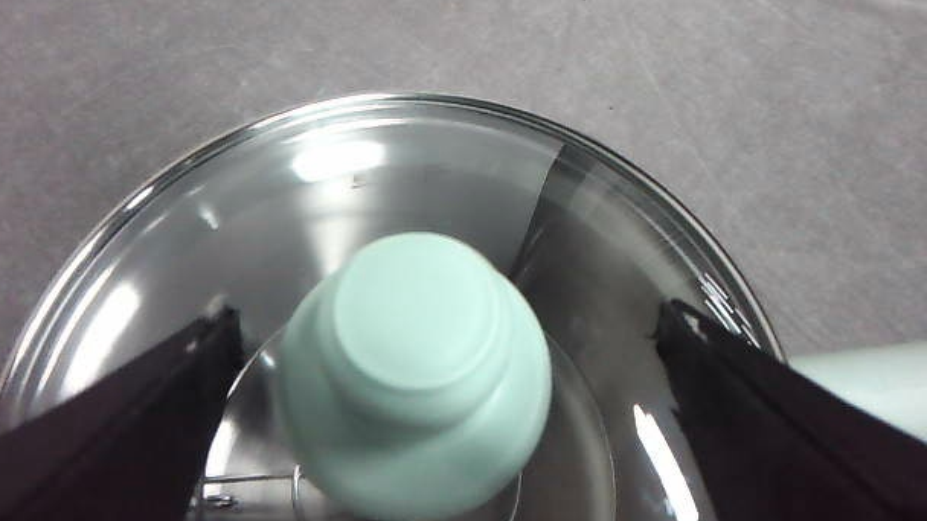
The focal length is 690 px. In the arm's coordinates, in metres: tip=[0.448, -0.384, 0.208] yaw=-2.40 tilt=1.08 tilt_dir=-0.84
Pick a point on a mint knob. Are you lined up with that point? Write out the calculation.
Mint knob: pixel (416, 372)
Going straight down, the gripper lands at: (456, 325)
Offset right in the image: about -0.006 m
Offset up in the image: about -0.014 m
Image right, in the arm's axes = (cos(yaw), sin(yaw)) = (cos(-2.40), sin(-2.40)) = (-0.737, -0.675)
Image up, in the arm's axes = (-sin(yaw), cos(yaw)) = (0.675, -0.737)
Move = offset right * image right + offset up * image up = -0.006 * (-0.737, -0.675) + (-0.014) * (0.675, -0.737) = (-0.005, 0.014) m
Goal = tip + move = (0.448, -0.384) + (-0.005, 0.014) = (0.443, -0.370) m
Distance to move = sqrt((-0.005)^2 + 0.014^2) = 0.015 m
Lined up (within 0.02 m)? 0.015 < 0.02, so yes
